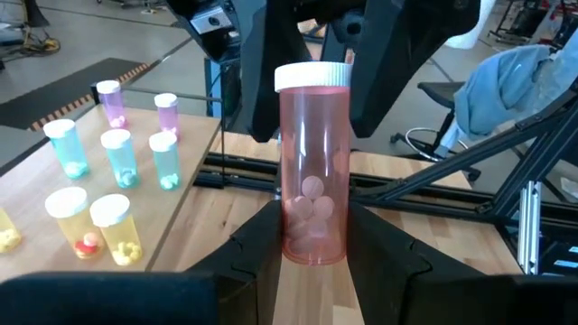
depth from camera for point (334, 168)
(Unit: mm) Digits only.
94
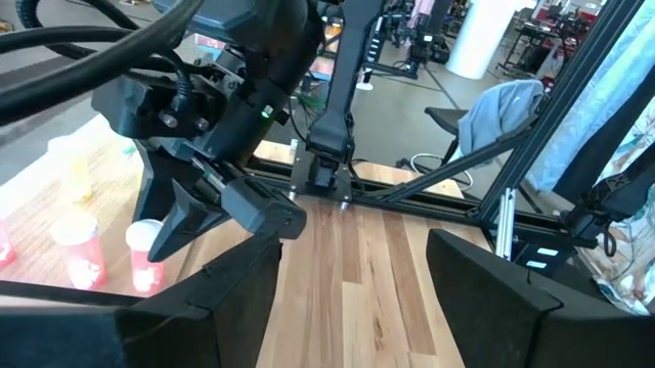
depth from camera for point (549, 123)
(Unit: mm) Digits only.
575
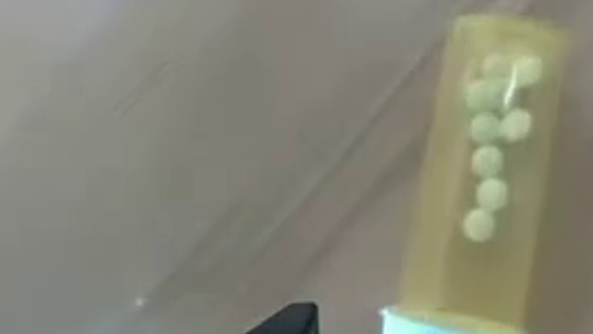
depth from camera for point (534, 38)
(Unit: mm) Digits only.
143
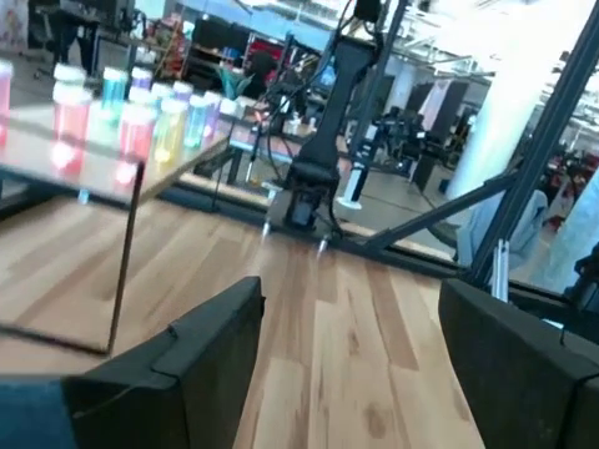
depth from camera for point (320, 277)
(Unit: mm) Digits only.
625
